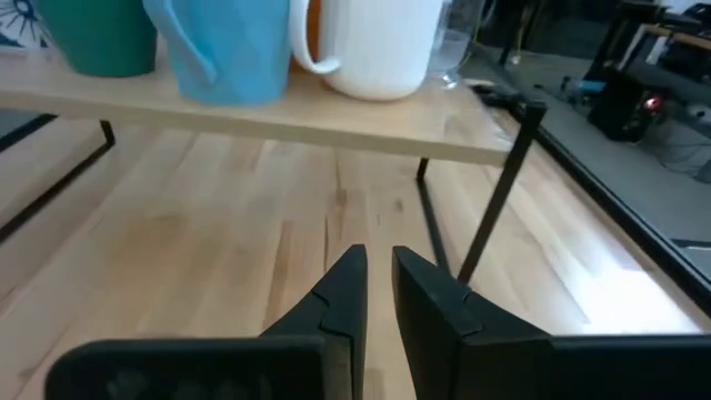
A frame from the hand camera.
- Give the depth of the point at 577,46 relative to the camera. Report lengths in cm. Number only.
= 451.2
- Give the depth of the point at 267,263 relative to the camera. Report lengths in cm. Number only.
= 31.7
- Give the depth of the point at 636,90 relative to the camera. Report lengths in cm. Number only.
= 294.3
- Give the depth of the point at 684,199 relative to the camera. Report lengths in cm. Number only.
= 236.9
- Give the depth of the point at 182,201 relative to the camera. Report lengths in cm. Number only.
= 37.0
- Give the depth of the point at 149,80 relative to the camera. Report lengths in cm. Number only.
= 24.9
